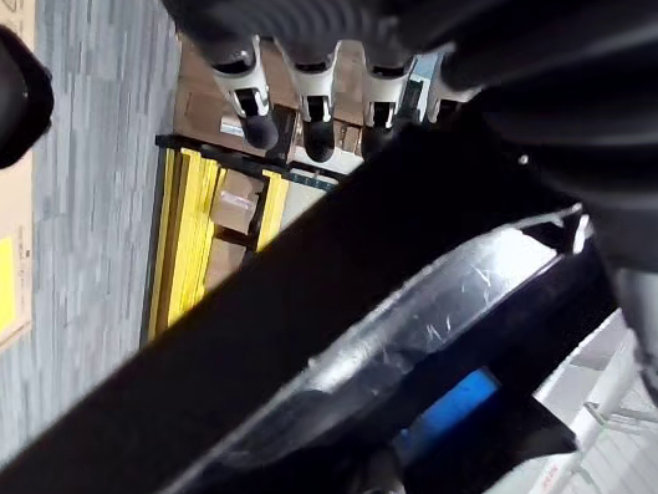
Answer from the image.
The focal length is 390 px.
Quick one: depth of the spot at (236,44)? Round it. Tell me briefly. It's about 11 cm away.
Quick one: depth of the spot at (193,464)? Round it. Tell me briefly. It's about 10 cm away.
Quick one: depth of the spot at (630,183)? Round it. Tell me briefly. It's about 9 cm away.
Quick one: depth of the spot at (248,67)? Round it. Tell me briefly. It's about 14 cm away.
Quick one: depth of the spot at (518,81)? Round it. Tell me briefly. It's about 8 cm away.
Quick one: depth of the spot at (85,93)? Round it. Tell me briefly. It's about 113 cm away.
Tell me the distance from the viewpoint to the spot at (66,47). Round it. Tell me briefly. Around 102 cm.
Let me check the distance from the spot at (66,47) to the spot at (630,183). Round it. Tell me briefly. 129 cm or so.
